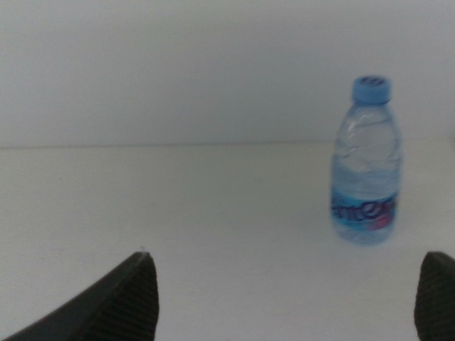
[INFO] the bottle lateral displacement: 8.0 cm right
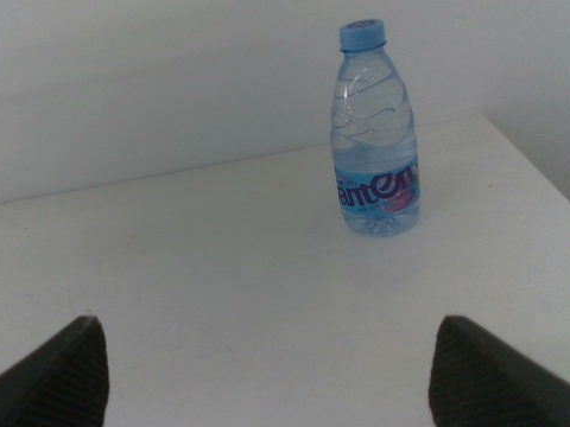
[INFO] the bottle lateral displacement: 9.0 cm right
